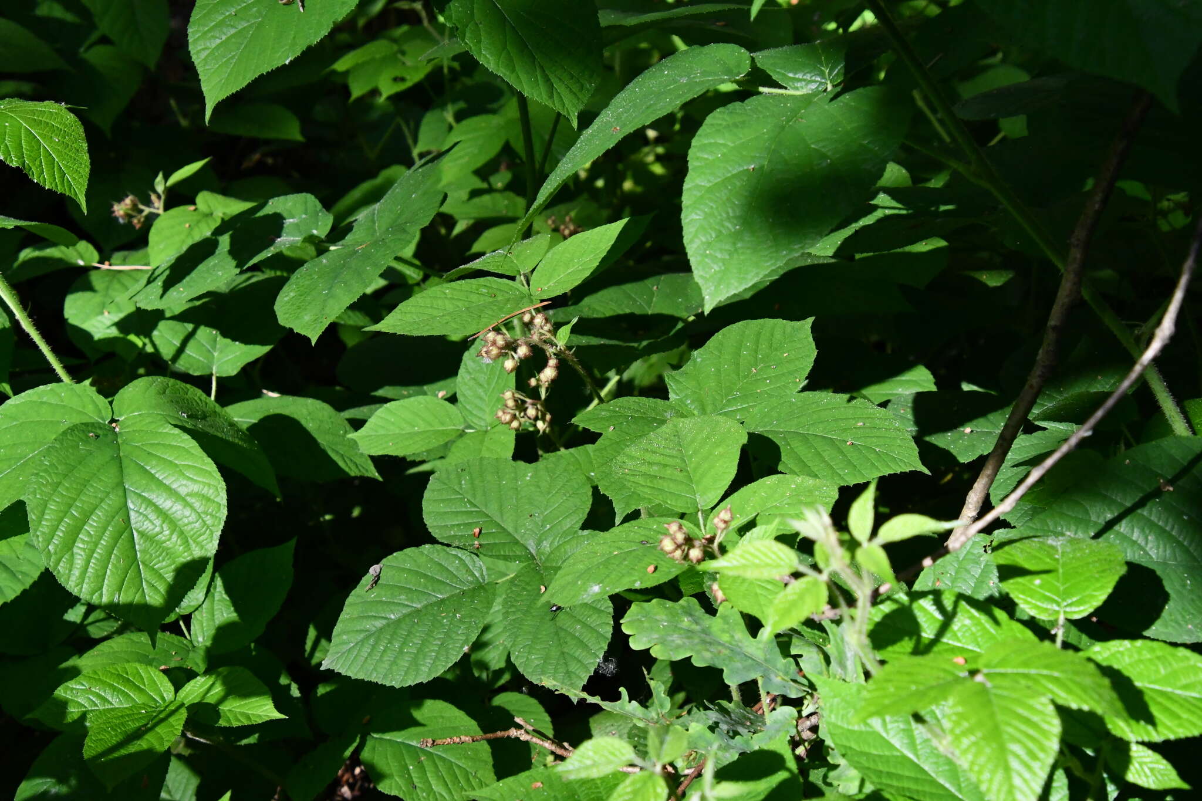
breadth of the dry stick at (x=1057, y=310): 7 mm.
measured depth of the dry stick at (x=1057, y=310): 490 mm.
